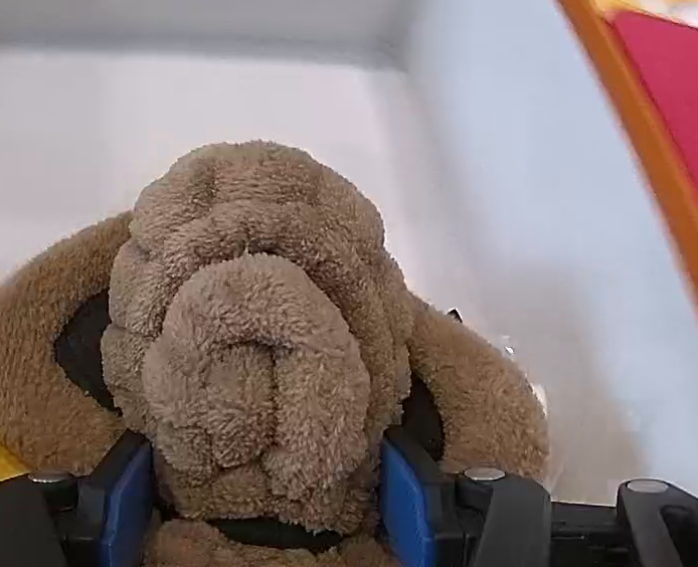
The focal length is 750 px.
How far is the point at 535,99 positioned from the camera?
0.718 ft

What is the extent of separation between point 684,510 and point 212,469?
7.4cm

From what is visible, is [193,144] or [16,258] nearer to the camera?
[16,258]

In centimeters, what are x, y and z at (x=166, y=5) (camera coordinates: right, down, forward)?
(-7.0, -10.9, 27.5)

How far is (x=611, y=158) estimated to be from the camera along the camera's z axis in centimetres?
18.6

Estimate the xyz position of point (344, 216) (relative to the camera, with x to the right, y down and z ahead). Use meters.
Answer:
(-0.001, -0.012, 0.137)

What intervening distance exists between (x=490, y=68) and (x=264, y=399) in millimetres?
167

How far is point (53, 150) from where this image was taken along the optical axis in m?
0.26

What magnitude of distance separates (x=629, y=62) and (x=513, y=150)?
5.5cm

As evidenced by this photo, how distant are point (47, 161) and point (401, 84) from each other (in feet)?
0.49

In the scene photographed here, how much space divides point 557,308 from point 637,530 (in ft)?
0.44

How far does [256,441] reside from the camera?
4.68 inches

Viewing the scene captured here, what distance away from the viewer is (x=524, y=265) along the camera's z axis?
233 mm

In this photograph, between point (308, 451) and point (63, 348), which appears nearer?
point (308, 451)

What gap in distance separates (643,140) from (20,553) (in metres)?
0.16

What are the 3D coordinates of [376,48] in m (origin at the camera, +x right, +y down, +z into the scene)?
(0.013, -0.101, 0.314)

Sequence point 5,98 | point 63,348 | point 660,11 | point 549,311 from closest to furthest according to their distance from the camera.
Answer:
1. point 63,348
2. point 549,311
3. point 5,98
4. point 660,11

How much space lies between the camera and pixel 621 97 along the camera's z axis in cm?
18.2

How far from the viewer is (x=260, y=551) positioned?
0.402ft

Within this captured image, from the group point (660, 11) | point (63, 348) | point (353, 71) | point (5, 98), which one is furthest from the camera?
point (660, 11)

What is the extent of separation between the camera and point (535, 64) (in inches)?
8.58

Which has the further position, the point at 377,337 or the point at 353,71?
the point at 353,71

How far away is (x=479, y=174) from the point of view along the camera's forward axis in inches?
10.18
